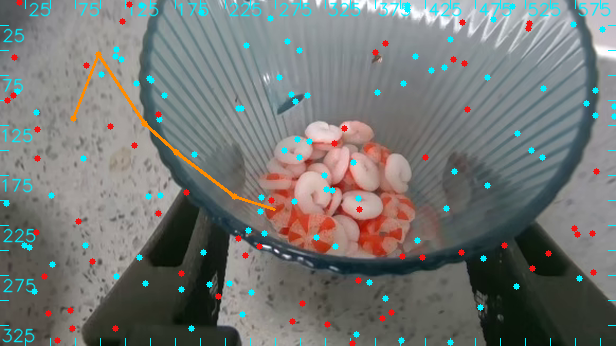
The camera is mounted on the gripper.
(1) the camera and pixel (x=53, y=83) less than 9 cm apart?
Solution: no
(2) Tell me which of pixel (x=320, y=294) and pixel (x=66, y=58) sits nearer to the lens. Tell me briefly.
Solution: Pixel (x=320, y=294), it seems.
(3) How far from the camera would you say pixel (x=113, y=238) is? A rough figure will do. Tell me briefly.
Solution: It's about 17 cm away.
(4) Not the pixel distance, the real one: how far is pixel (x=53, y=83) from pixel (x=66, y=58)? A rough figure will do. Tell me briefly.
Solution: Around 2 cm.
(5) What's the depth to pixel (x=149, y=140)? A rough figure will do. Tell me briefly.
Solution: It's roughly 19 cm from the lens.
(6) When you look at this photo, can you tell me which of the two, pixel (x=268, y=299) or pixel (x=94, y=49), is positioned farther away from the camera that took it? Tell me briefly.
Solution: Farther: pixel (x=94, y=49)
